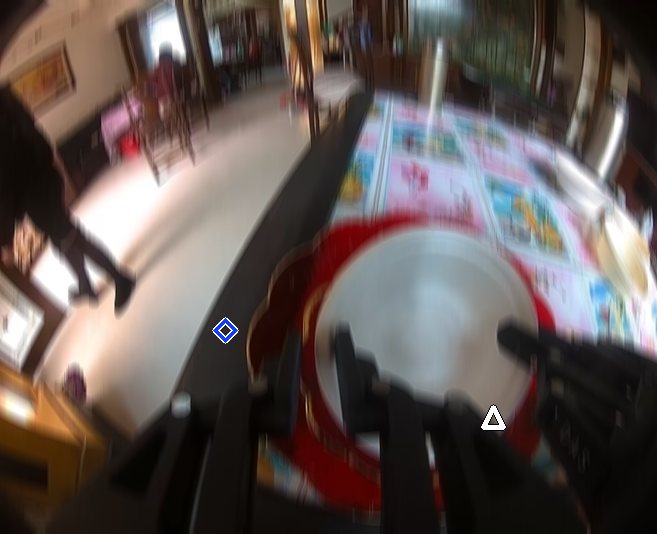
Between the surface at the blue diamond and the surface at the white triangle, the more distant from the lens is the surface at the blue diamond.
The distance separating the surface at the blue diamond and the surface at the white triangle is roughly 195 mm.
